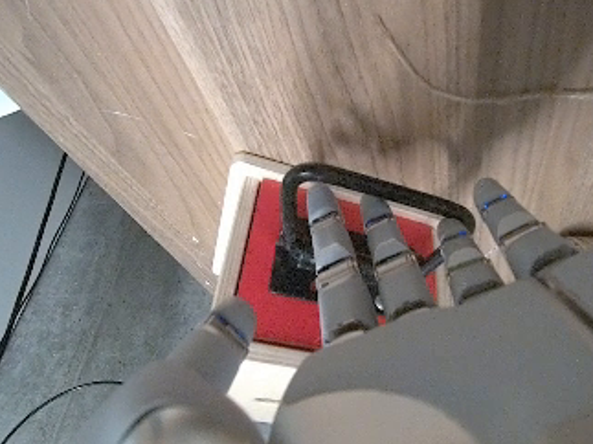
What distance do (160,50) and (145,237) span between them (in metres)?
1.064

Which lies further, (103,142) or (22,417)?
(22,417)

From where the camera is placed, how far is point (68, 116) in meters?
0.251

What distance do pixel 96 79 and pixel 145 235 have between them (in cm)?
103.4

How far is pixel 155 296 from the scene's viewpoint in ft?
3.663

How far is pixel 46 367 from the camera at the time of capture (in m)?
1.092

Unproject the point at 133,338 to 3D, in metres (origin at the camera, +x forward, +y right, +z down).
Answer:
(1.076, -0.383, 0.259)

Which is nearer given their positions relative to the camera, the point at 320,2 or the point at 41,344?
the point at 320,2

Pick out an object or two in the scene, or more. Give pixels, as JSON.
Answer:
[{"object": "drawer handle", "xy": [379, 188]}]

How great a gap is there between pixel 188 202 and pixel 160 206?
23 mm

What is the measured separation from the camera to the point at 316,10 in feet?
0.564

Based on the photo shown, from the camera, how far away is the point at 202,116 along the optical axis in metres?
0.234

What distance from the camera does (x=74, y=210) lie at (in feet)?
4.264

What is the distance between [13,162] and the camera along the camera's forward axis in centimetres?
116.0

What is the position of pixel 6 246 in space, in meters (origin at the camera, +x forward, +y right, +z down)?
(1.144, -0.700, 0.054)

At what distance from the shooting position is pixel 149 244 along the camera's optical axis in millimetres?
1192

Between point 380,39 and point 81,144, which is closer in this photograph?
point 380,39

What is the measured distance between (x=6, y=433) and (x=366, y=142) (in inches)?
45.38
